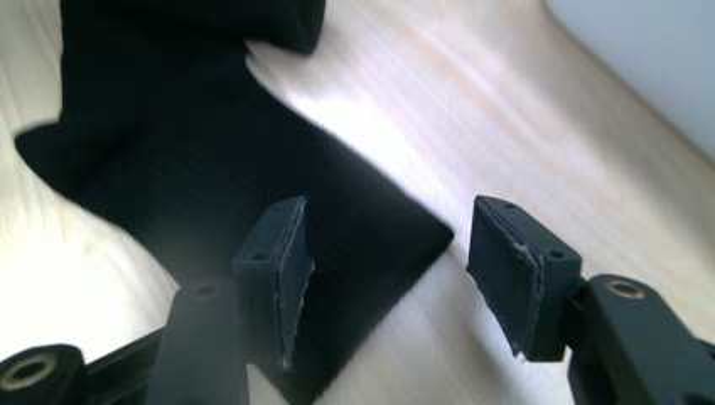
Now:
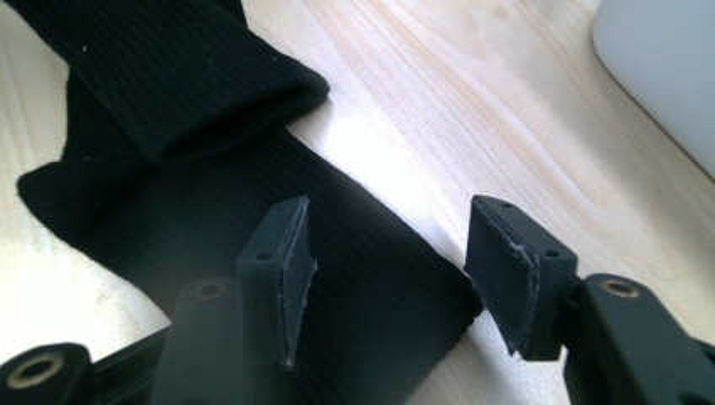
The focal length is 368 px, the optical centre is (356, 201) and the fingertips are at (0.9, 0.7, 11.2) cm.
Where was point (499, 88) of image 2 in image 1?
[457, 43]
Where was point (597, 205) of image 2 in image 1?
[551, 143]
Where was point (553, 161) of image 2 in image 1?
[509, 106]
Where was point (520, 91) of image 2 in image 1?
[476, 46]
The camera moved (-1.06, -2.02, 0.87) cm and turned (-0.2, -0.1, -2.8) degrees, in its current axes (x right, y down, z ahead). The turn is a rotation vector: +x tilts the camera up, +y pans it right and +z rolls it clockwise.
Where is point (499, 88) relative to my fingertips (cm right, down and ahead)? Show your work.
In image 1: (457, 43)
Lens distortion: small
Without the rotation = (457, 43) rotated by (0.2, 0.1, 2.8) degrees = (465, 47)
Shift in y = 47 - 88 = -41 px
Pixels from centre = 47 - 201 = -154 px
Depth = (focal length * move down - pixels from centre * move ahead) / shift = (368 * (-2.02) - (-154) * 0.87) / (-41) = (-743.36 - (-133.98)) / (-41) = -609.38 / (-41) = 14.9 cm
Right of the camera = (x - centre x) * depth / focal length = (499 - 356) * 14.9 / 368 = 5.8 cm
Down from the camera = (y - centre y) * depth / focal length = (88 - 201) * 14.9 / 368 = -4.6 cm
From the fingertips = (right, down, depth) - fingertips = (5.8, -4.6, 14.9) - (0.9, 0.7, 11.2) = (4.9, -5.3, 3.7) cm
Is that point where the fingertips would close? no
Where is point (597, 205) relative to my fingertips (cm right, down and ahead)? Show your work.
In image 1: (551, 143)
Lens distortion: small
Without the rotation = (551, 143) rotated by (0.2, 0.1, 2.8) degrees = (555, 151)
Shift in y = 151 - 205 = -54 px
Pixels from centre = 151 - 201 = -50 px
Depth = (focal length * move down - pixels from centre * move ahead) / shift = (368 * (-2.02) - (-50) * 0.87) / (-54) = (-743.36 - (-43.5)) / (-54) = -699.86 / (-54) = 13.0 cm
Right of the camera = (x - centre x) * depth / focal length = (597 - 356) * 13.0 / 368 = 8.5 cm
Down from the camera = (y - centre y) * depth / focal length = (205 - 201) * 13.0 / 368 = 0.1 cm
From the fingertips = (right, down, depth) - fingertips = (8.5, 0.1, 13.0) - (0.9, 0.7, 11.2) = (7.6, -0.6, 1.8) cm
Is that point where the fingertips would close? no
